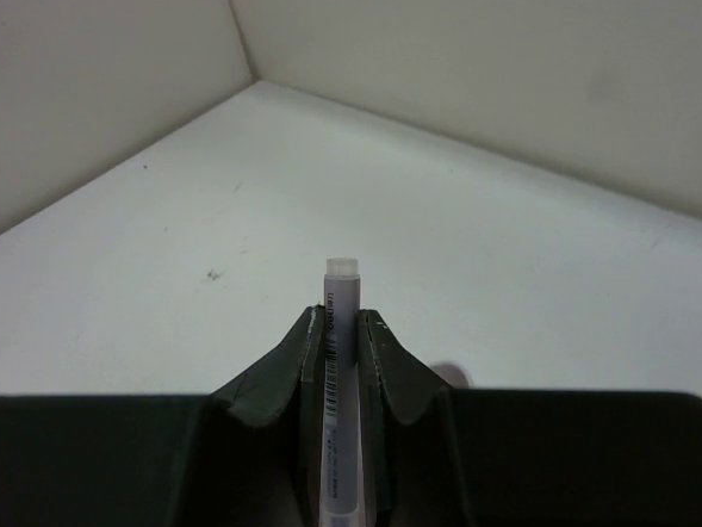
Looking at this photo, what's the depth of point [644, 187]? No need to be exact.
roughly 41 centimeters

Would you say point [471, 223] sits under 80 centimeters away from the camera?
yes

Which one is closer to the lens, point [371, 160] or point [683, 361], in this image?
point [683, 361]

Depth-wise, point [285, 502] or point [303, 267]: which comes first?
point [285, 502]

